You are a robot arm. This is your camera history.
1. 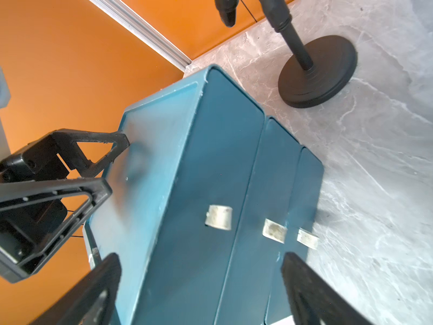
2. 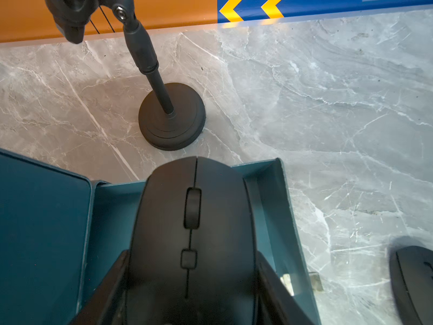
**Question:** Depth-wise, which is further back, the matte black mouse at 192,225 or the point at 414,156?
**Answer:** The point at 414,156 is further away.

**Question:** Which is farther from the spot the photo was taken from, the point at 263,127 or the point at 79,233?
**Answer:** The point at 263,127 sits farther back.

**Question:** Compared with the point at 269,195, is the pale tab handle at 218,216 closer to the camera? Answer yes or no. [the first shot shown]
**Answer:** Yes

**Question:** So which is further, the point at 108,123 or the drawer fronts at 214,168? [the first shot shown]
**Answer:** The point at 108,123, it's more distant.

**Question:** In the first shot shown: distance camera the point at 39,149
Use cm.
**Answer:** I'd say 17.2cm.

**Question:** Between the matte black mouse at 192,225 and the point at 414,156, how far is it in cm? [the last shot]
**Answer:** 35.7cm or so.

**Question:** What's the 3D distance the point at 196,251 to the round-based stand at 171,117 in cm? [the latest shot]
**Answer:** It's about 24.8cm.

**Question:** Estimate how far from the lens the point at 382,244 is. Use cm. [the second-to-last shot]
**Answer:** The depth is 21.1cm.

